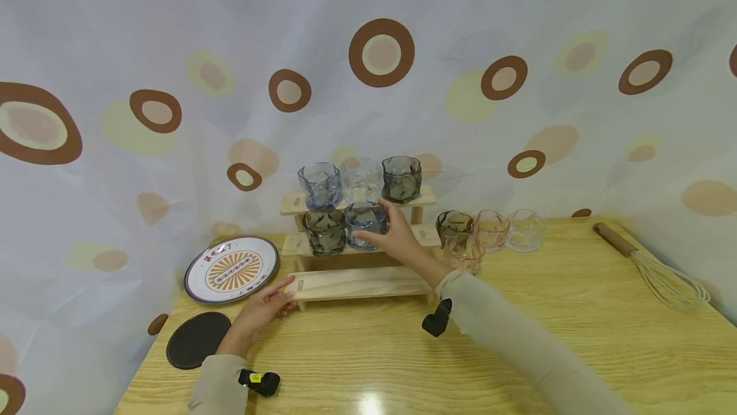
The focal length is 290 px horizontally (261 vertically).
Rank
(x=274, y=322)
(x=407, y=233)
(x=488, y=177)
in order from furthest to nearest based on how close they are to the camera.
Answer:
1. (x=488, y=177)
2. (x=274, y=322)
3. (x=407, y=233)

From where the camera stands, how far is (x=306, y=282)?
54.2 centimetres

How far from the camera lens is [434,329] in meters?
0.41

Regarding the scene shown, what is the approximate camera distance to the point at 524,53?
0.45 metres

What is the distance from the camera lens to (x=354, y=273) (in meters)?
0.55

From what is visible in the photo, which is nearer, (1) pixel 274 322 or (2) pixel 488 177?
(1) pixel 274 322

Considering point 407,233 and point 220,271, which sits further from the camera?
point 220,271

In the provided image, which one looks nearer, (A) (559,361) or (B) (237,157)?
(A) (559,361)

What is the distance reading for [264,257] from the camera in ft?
2.13

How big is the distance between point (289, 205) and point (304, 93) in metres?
0.23

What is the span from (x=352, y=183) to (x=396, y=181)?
0.267 ft

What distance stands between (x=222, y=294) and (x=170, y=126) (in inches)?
14.10

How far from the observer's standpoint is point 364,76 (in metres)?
0.46

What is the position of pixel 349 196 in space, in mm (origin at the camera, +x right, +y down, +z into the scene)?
(-23, -26, 544)

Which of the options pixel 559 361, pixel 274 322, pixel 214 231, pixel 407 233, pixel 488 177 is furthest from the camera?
pixel 214 231

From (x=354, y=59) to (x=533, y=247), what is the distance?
1.813 ft

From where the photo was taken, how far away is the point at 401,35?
0.42 meters

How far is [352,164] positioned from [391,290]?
0.28 m

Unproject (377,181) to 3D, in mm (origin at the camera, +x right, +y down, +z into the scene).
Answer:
(30, -56, 533)

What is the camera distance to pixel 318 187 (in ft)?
1.75

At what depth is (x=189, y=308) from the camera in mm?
566

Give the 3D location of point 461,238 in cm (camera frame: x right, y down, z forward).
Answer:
(21.1, 6.9, 60.3)

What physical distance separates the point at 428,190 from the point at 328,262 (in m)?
0.26
